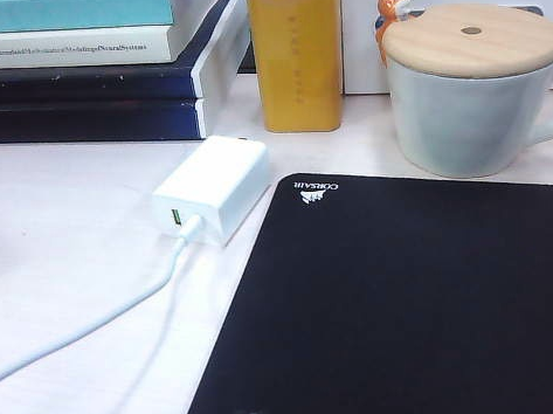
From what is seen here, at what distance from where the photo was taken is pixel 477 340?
23.3cm

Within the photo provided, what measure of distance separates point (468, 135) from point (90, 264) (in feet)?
0.760

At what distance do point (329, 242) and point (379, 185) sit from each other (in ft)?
0.206

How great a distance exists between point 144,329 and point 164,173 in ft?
0.460

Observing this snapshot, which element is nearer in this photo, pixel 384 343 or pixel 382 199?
pixel 384 343

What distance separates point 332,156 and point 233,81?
159 mm

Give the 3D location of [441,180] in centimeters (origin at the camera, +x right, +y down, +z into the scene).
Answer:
(10.4, -1.7, 33.1)

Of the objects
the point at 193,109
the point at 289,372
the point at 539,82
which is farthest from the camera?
the point at 193,109

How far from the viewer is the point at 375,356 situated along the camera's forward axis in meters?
0.233

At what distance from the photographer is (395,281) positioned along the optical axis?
0.267m

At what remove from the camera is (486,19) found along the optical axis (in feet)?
1.073

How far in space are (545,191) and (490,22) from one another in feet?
0.352

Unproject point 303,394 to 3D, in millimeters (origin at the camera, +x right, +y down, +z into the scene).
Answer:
(11, 79, 221)

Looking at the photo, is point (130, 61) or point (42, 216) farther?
point (130, 61)

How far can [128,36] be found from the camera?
15.91 inches

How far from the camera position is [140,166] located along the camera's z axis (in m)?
0.387

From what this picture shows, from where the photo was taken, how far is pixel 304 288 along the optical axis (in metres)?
0.270

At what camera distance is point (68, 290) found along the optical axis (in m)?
0.291

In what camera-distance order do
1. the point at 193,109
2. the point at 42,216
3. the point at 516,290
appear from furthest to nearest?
the point at 193,109, the point at 42,216, the point at 516,290

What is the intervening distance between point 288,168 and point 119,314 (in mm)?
151

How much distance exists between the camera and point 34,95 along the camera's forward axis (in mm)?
417

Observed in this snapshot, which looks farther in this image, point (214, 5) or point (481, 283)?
point (214, 5)

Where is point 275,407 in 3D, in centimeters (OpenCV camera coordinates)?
(0.0, 8.3, 21.8)
